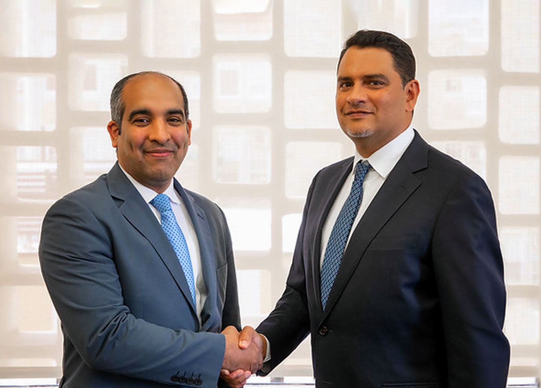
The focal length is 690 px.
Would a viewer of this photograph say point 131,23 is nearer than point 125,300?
No

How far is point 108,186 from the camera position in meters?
2.11

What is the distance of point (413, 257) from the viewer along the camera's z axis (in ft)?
6.66

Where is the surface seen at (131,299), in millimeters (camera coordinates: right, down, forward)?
(-405, 306, 2010)

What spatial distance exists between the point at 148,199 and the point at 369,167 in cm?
72

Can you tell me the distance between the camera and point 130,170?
216cm

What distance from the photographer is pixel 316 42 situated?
3.29 metres

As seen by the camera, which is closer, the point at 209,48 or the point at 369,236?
the point at 369,236

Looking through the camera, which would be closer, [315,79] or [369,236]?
[369,236]

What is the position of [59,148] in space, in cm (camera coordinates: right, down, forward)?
(-99, -21, 323)

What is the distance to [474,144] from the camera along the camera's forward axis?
3.32 m

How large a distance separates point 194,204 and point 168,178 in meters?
0.21

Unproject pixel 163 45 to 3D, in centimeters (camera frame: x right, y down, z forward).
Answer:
(-50, -70, 324)

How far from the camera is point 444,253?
1978mm

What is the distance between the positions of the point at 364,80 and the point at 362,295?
2.27 feet

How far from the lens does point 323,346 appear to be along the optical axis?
2166 millimetres

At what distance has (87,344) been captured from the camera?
76.1 inches

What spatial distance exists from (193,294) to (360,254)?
1.72ft

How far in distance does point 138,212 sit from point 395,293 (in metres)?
0.80

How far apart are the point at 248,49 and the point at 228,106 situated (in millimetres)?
283

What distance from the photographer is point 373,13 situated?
3.25m
